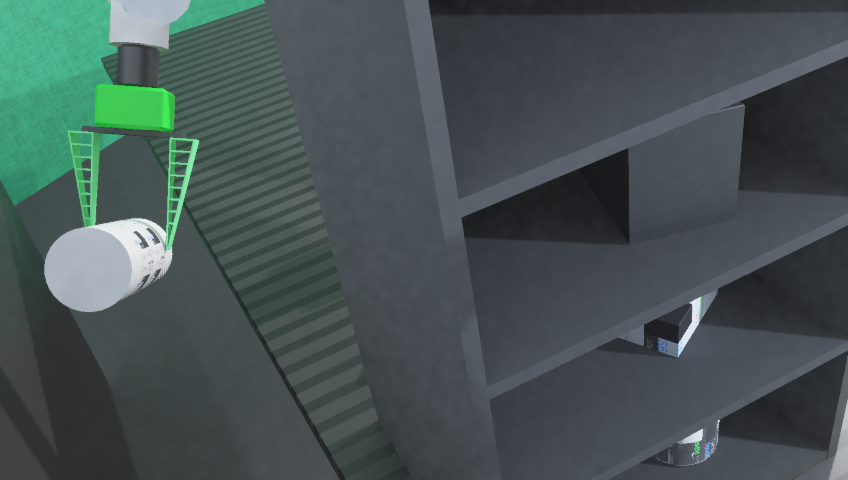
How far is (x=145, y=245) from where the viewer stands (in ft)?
2.77

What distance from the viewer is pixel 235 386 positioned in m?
2.27

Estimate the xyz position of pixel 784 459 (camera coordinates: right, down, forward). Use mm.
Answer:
(341, 208, 816)

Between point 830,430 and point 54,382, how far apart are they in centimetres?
118.6

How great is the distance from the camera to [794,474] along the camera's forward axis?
809 mm

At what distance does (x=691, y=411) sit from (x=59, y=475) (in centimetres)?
85.2

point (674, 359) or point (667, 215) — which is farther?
point (674, 359)

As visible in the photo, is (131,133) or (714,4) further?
(131,133)

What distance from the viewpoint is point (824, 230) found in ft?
2.07

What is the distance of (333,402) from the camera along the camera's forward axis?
978mm

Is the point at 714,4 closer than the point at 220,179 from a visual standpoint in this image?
Yes

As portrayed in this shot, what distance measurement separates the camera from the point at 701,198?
629 millimetres

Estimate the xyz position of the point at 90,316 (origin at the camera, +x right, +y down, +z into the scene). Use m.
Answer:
(-1.005, 0.231, 2.601)

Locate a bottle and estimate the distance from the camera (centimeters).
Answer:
[106,263], 77.3 centimeters

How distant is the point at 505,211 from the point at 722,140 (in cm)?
17.8

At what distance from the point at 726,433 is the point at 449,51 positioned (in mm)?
491

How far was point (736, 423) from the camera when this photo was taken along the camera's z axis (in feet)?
2.81

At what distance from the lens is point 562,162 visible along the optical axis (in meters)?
0.48
